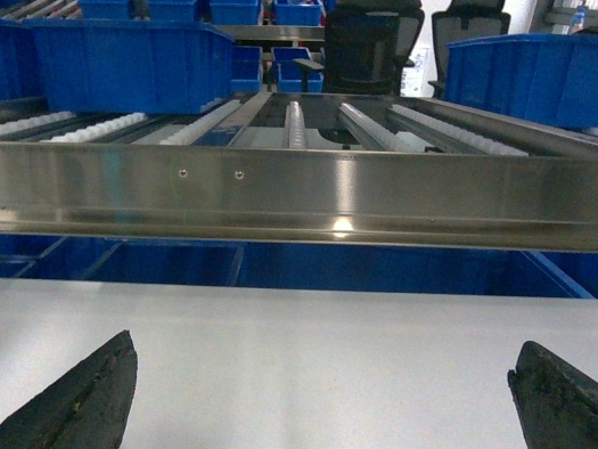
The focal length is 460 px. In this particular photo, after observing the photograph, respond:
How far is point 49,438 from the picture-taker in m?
0.07

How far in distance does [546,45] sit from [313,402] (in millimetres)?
849

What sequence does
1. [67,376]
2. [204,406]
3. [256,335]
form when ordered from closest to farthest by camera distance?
[67,376] < [204,406] < [256,335]

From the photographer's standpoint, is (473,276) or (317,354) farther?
(473,276)

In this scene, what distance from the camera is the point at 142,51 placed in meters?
0.90

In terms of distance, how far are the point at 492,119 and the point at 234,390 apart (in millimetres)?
751

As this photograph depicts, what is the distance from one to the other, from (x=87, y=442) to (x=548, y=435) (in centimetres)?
8.5

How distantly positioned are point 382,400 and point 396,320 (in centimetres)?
12.0

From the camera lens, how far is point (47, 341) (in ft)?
1.49

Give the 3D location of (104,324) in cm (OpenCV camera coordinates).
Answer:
(-21.0, 10.7, 47.8)

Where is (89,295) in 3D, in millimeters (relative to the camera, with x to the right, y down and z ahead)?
(-245, 84, 521)

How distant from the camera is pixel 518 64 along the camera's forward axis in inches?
37.08

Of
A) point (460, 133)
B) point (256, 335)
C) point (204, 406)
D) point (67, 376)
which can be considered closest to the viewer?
point (67, 376)

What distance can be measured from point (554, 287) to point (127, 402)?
0.83 m

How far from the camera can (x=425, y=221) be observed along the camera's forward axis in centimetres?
42.8

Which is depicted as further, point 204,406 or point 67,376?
point 204,406

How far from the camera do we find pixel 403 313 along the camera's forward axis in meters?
0.52

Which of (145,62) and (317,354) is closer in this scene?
(317,354)

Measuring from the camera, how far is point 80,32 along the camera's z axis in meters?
0.88

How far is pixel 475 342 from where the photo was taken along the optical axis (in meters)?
0.49

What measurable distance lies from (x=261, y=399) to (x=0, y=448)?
0.36 metres

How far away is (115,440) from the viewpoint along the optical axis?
0.284ft

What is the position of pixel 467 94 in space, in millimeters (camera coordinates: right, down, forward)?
(425, -329, 1185)
